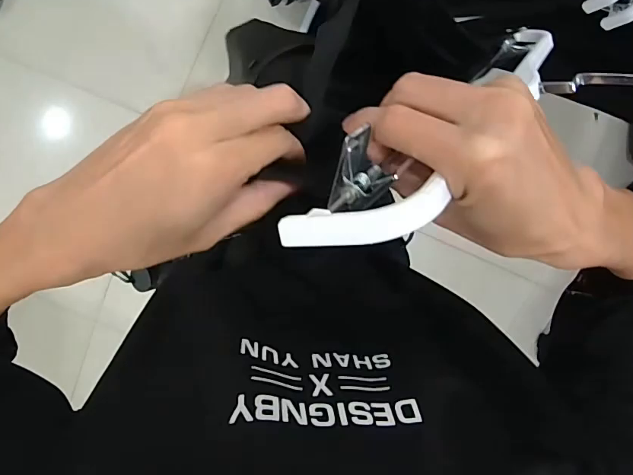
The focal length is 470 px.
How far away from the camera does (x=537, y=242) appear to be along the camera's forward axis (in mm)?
205

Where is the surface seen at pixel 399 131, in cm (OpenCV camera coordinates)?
(3.7, -4.5, 19.8)

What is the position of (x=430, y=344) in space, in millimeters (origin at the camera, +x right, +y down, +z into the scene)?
(85, 79, 332)

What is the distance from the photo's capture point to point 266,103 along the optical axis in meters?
0.207

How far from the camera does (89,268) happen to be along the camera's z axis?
214 millimetres

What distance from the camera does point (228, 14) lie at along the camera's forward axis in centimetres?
129.5

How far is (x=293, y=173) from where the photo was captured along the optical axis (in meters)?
0.268

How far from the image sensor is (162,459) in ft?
0.775

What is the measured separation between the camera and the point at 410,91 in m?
0.208

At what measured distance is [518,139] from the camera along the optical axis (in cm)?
17.4

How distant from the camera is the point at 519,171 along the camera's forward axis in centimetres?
17.8
